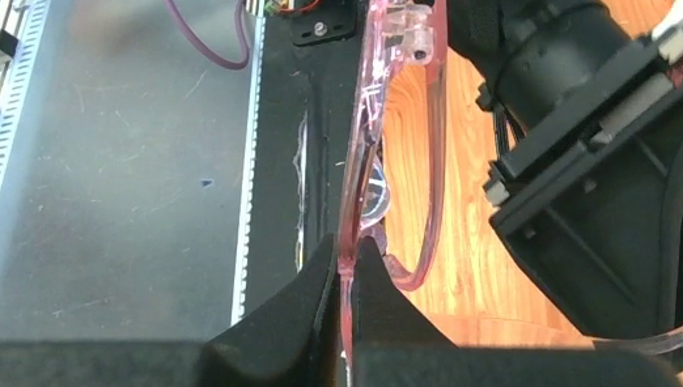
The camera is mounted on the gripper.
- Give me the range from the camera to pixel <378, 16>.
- From the viewpoint of this photo, pixel <378, 16> is 10.0cm away.
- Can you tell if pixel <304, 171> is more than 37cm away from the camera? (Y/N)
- Y
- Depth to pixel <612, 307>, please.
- From the lens, pixel <612, 307> is about 20.3cm away.
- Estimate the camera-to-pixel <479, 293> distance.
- Pixel <479, 293> appears at a camera distance of 42.9cm.
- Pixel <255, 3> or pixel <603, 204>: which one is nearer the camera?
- Pixel <255, 3> and pixel <603, 204> differ in depth, and the closer of them is pixel <603, 204>.
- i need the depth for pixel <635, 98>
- From where the picture was taken, pixel <635, 98> is about 19.1cm away.
